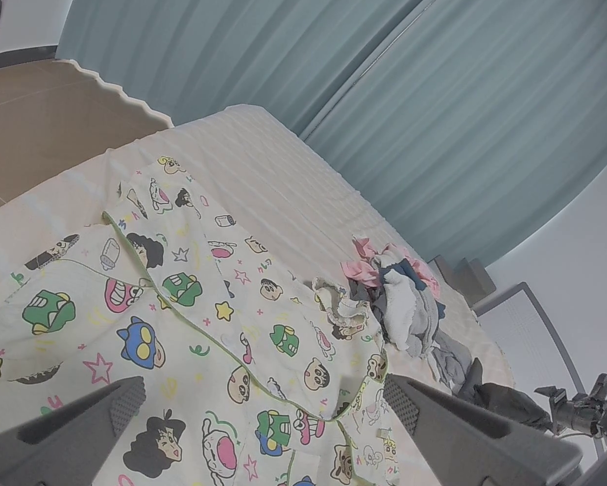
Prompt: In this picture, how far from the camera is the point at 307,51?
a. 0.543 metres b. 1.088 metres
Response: b

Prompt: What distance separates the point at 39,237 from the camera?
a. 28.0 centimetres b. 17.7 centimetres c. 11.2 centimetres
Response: b

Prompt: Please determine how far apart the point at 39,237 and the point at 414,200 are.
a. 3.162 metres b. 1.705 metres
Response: b

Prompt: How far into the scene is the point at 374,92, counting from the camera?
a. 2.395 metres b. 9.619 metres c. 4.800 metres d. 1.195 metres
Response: d

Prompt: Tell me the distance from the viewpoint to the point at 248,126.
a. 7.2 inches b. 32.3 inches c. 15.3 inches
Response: b

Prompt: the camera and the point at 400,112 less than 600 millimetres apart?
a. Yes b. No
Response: b

